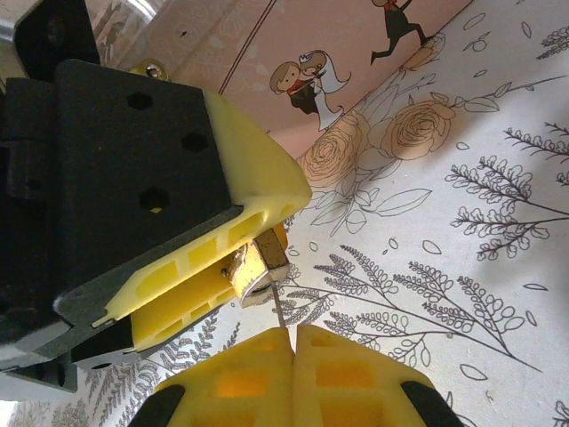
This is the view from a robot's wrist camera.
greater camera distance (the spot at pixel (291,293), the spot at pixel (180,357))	The spot at pixel (180,357)
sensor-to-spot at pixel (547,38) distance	11.2 cm
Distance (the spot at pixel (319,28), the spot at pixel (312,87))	2.4 cm
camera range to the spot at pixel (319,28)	12.4 cm
